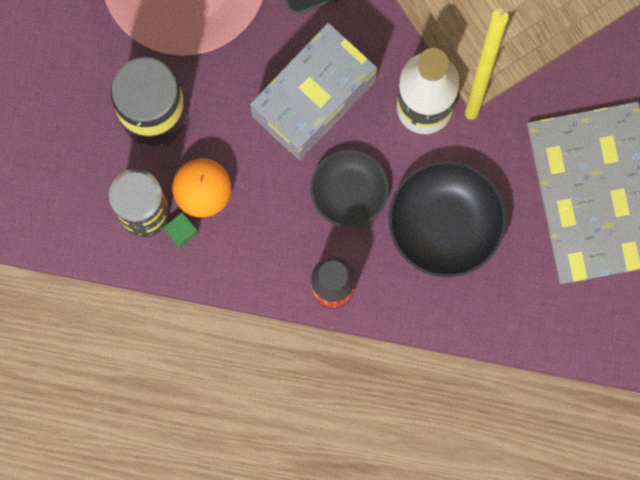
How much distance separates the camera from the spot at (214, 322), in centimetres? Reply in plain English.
Close to 355 centimeters.
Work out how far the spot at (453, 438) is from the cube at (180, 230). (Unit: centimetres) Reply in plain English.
94 centimeters or so.
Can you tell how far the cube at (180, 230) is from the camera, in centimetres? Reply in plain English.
I'd estimate 270 centimeters.
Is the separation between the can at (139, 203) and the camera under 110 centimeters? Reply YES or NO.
NO.
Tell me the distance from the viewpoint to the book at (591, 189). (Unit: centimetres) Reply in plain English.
About 272 centimeters.
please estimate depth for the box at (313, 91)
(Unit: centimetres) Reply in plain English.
It's 267 centimeters away.
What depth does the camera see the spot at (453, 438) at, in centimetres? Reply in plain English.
Somewhere near 353 centimeters.
